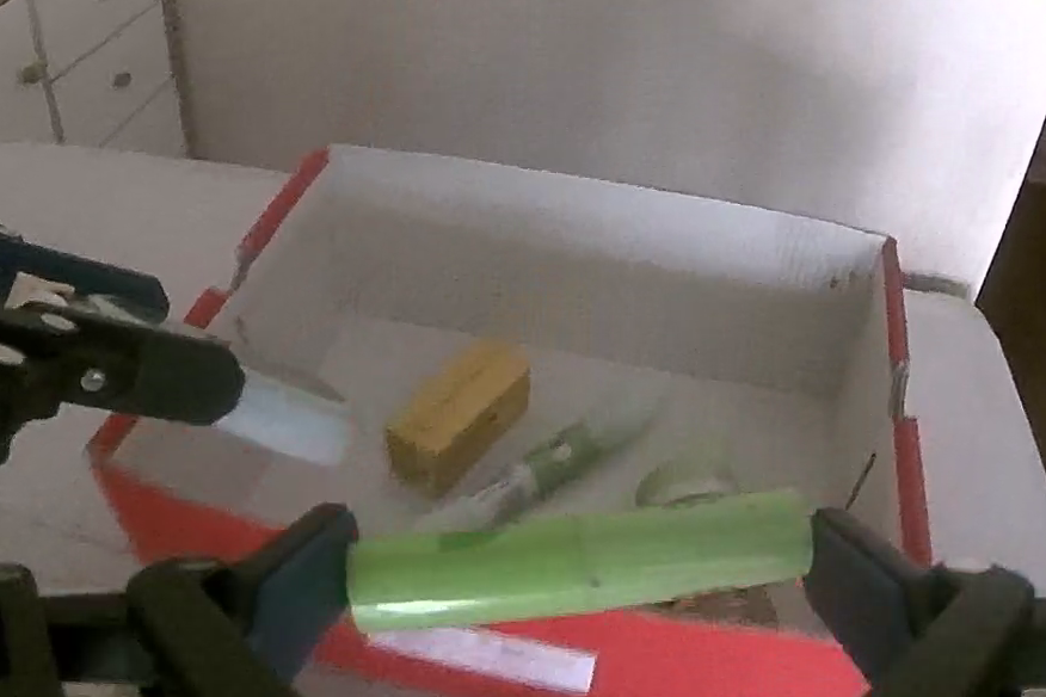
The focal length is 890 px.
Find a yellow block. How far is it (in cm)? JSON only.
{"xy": [459, 415], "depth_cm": 37.7}
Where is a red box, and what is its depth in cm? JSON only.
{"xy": [605, 676], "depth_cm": 26.5}
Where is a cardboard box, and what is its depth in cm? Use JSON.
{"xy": [892, 359], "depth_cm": 32.4}
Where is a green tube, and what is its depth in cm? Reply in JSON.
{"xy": [582, 556], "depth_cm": 14.2}
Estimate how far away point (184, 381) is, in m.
0.160
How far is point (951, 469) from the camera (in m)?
0.414
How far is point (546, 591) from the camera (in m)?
0.141
